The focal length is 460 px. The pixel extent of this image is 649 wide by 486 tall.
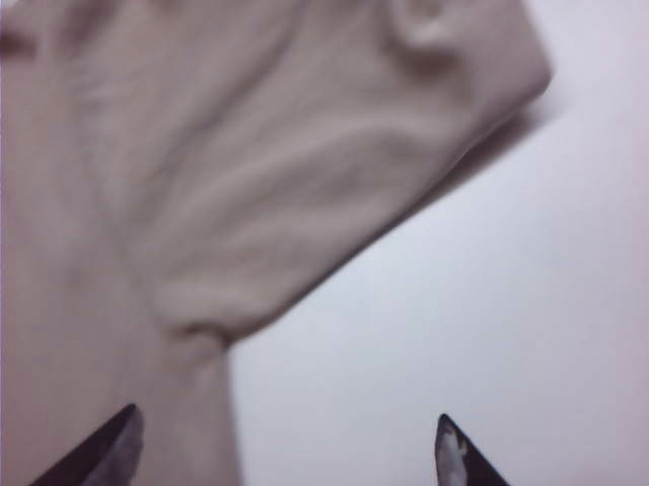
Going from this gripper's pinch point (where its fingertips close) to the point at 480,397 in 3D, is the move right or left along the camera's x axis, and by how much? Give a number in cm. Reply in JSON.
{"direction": "right", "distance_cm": 6.3}

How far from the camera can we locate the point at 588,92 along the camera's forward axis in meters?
0.172

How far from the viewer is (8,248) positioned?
248mm

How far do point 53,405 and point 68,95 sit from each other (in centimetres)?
16.3

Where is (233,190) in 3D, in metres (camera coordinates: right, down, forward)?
(-0.045, -0.024, 0.214)

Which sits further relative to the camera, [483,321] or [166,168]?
[166,168]

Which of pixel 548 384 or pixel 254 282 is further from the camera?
pixel 254 282

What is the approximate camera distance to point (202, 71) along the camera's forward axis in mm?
231

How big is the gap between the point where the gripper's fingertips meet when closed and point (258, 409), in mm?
105

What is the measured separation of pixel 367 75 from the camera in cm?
20.2

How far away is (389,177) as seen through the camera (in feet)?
0.625

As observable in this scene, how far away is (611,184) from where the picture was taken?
164mm

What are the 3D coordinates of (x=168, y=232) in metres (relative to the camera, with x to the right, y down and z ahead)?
(-0.077, -0.004, 0.219)

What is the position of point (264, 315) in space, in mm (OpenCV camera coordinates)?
(-29, 32, 199)

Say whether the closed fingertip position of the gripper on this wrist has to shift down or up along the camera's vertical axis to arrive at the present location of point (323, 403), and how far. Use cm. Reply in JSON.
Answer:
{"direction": "down", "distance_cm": 2.8}

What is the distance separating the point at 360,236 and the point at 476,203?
47 mm

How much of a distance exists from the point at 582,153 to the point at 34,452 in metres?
0.279

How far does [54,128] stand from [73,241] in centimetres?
6.8

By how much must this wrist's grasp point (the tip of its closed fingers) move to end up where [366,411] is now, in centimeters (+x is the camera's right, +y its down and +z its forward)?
(2.3, 2.9, 8.3)

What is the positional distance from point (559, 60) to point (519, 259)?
79mm

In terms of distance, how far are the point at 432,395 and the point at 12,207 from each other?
0.785ft

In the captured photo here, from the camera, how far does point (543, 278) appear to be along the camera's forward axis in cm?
16.6

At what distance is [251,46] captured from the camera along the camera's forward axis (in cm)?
22.5

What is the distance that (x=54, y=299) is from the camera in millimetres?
233
